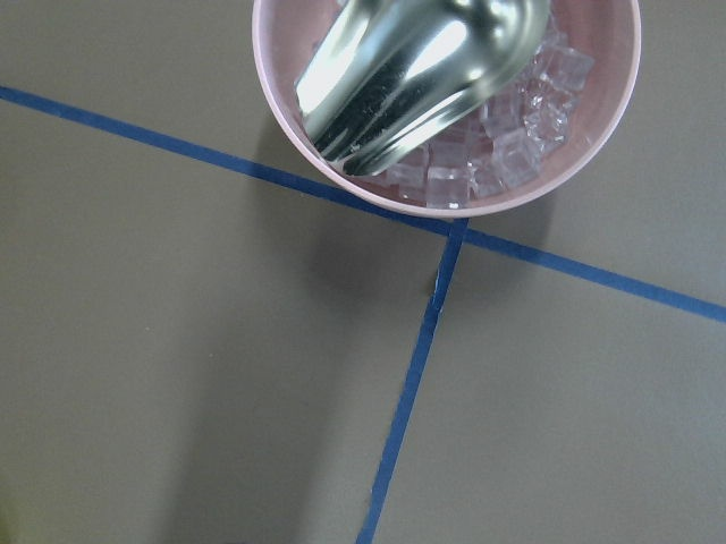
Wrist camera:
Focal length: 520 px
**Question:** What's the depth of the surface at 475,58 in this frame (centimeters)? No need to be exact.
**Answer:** 29

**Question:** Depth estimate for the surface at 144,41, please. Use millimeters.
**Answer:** 373

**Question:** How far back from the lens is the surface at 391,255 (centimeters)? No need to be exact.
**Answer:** 36

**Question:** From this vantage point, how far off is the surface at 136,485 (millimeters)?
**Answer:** 344

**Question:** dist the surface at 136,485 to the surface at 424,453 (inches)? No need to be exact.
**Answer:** 7

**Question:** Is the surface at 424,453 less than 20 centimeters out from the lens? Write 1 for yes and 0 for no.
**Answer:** 0

